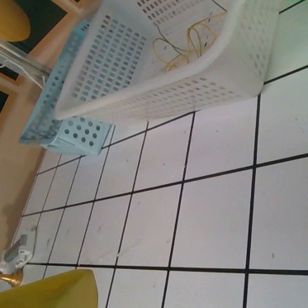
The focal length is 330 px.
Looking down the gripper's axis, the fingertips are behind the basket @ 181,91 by 27 cm.
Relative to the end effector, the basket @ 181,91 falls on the left.
